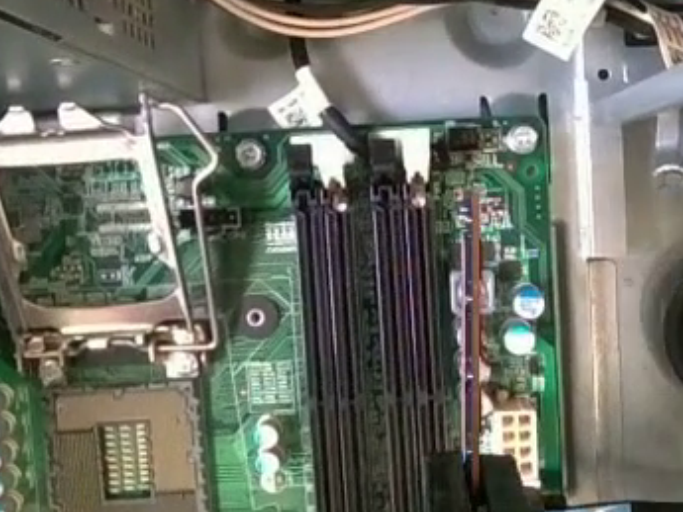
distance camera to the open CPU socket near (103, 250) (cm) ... 21.6
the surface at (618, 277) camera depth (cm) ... 22.0
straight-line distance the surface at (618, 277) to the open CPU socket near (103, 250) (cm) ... 14.4
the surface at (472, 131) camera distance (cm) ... 20.4
